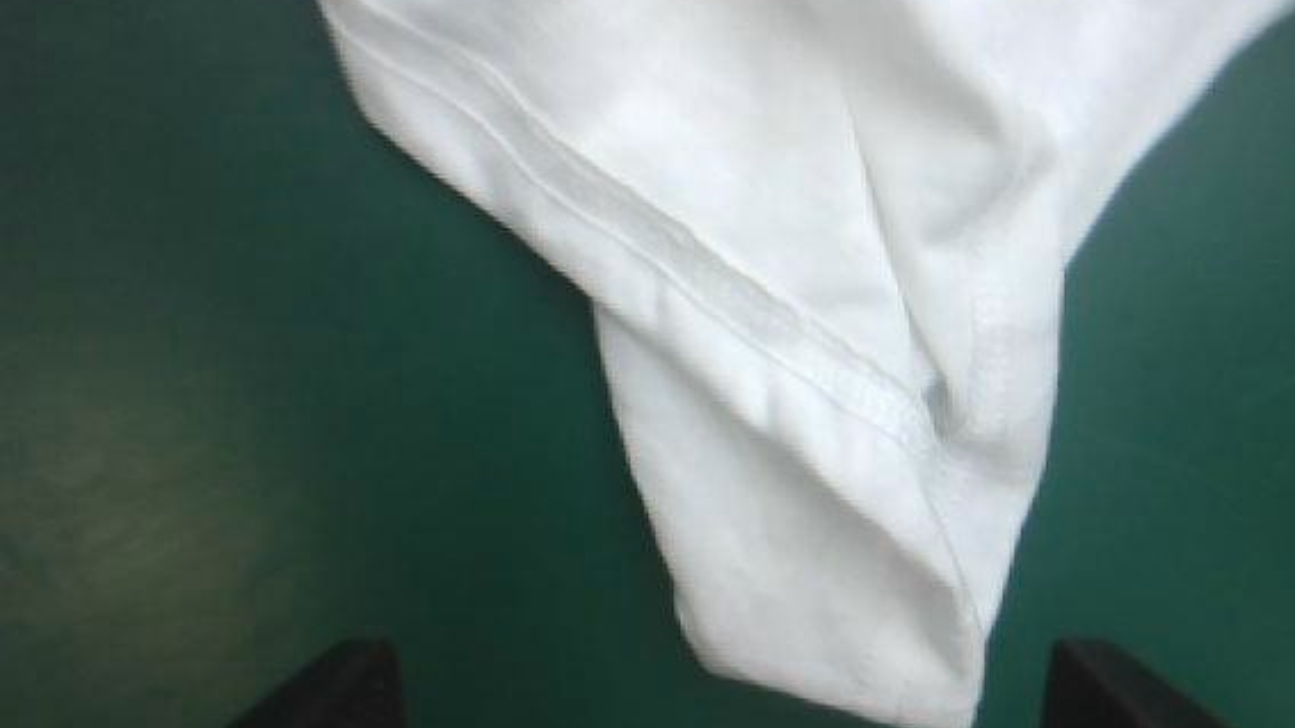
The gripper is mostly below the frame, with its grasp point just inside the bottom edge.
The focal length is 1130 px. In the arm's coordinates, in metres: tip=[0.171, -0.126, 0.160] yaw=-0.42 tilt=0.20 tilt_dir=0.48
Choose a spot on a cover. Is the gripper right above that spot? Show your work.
Cover: at (754, 446)
Spot straight below the gripper: (676, 525)
Error right in the picture ≈ 0.014 m
Error up in the picture ≈ 0.014 m
Picture right, in the arm's axes = (cos(yaw), sin(yaw)) = (cos(-0.42), sin(-0.42)) = (0.913, -0.408)
Picture up, in the arm's axes = (-sin(yaw), cos(yaw)) = (0.408, 0.913)
Move = error right × picture right + error up × picture up = 0.014 × (0.913, -0.408) + 0.014 × (0.408, 0.913) = (0.018, 0.007) m
New position = tip + move = (0.171, -0.126) + (0.018, 0.007) = (0.189, -0.119) m
Length of the move = √(0.018² + 0.007²) = 0.019 m
Lined up (within 0.02 m)? 0.019 < 0.02, so yes
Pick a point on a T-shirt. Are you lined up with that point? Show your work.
T-shirt: at (800, 274)
Spot straight below the gripper: (676, 525)
Error right in the picture ≈ 0.022 m
Error up in the picture ≈ 0.042 m
Picture right, in the arm's axes = (cos(yaw), sin(yaw)) = (cos(-0.42), sin(-0.42)) = (0.913, -0.408)
Picture up, in the arm's axes = (-sin(yaw), cos(yaw)) = (0.408, 0.913)
Move = error right × picture right + error up × picture up = 0.022 × (0.913, -0.408) + 0.042 × (0.408, 0.913) = (0.037, 0.029) m
New position = tip + move = (0.171, -0.126) + (0.037, 0.029) = (0.208, -0.097) m
Length of the move = √(0.037² + 0.029²) = 0.047 m
Lined up (within 0.02 m)? 0.047 ≥ 0.02, so no
